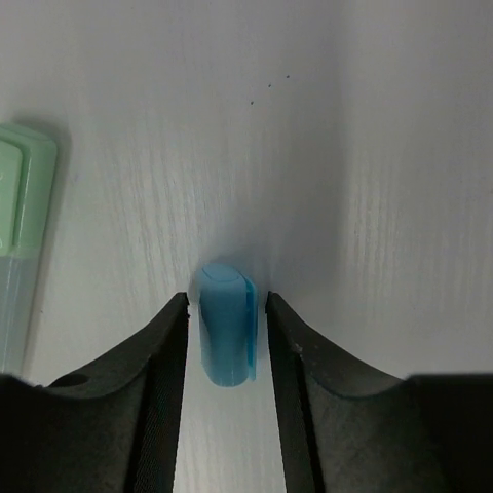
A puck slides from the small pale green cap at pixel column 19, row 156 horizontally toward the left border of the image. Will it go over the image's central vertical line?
No

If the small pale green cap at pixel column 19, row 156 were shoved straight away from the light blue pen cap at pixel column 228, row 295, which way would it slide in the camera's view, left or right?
Left

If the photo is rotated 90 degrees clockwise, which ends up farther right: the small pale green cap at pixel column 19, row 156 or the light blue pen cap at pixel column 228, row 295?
The small pale green cap

